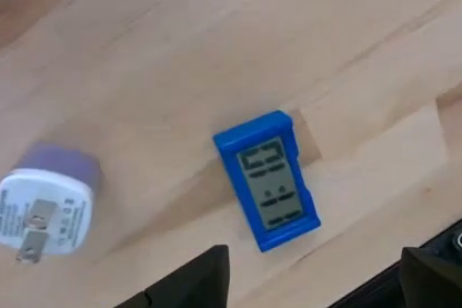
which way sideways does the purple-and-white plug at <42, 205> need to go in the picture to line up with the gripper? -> right
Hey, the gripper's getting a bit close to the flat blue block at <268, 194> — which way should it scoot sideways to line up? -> left
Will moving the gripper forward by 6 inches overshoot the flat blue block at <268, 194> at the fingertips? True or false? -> true
